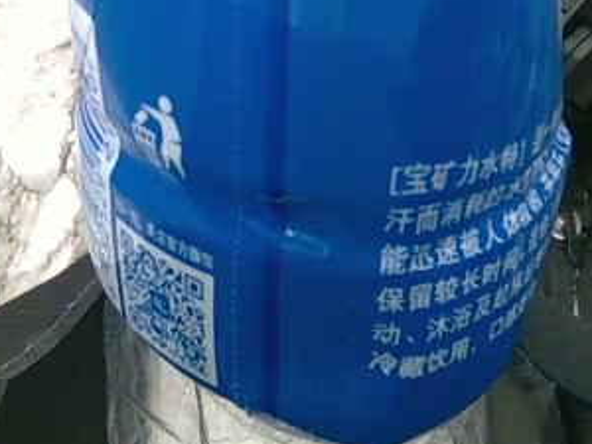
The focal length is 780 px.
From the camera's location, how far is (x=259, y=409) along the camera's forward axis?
77 mm

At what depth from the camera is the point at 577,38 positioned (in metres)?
0.358

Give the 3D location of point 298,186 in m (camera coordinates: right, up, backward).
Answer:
(0.000, 0.003, -0.063)

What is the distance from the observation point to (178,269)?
0.235ft

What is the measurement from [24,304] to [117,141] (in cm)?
3.9

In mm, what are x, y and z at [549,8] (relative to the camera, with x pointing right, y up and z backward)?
(22, 18, -63)

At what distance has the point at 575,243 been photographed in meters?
0.583

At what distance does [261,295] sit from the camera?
6.9 centimetres

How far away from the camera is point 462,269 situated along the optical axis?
0.070 m

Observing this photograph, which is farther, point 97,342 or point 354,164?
point 97,342

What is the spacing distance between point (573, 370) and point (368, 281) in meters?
0.028

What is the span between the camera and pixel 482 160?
0.064m

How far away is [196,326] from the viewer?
2.93 inches

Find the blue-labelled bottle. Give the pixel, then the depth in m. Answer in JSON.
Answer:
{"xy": [304, 46], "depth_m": 0.057}

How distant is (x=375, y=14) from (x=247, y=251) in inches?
0.91

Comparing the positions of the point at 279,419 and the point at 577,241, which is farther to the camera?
the point at 577,241
